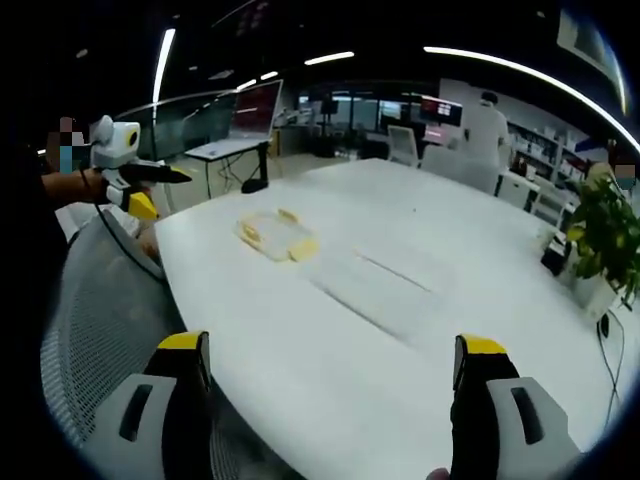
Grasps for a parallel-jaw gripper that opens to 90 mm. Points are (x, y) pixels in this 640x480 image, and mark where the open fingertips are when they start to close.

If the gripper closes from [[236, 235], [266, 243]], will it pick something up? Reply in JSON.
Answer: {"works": true}

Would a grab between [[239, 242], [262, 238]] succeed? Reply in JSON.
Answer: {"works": true}

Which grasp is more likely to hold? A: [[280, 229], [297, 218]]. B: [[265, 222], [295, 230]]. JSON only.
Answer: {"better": "A", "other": "slips"}

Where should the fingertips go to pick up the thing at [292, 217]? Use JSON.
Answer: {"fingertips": [[271, 221], [304, 227]]}

